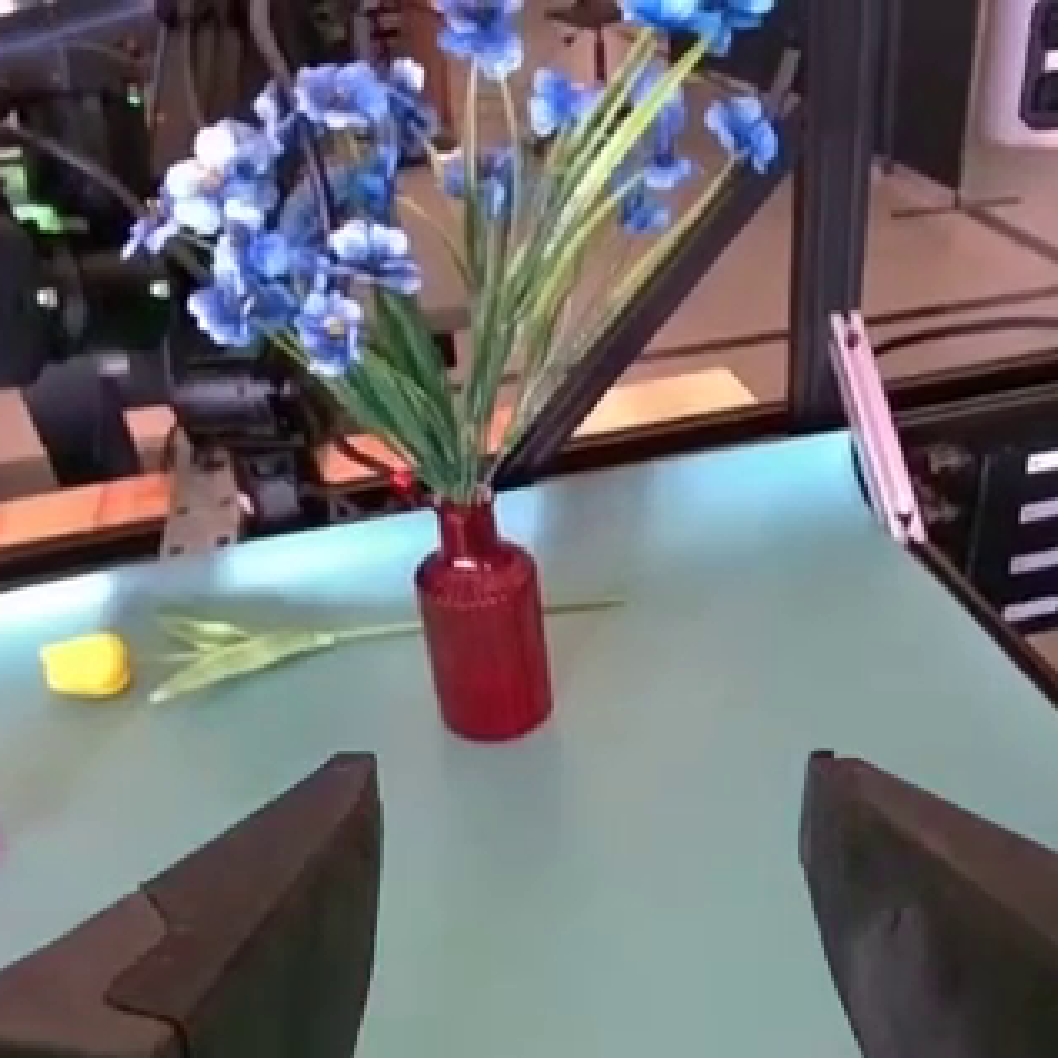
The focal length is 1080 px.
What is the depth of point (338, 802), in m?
0.092
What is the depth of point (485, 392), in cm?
45.2
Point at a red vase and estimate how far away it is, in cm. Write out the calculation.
Pixel: (478, 585)
Endpoints: (423, 626), (543, 612)
Size in pixels = √((543 − 423)² + (626 − 612)²) = 121 px
True size ≈ 5.7 cm
Distance = focal length × true size / size in pixels = 1080 × 5.7 / 121 = 50.9 cm
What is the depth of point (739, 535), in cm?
66.2
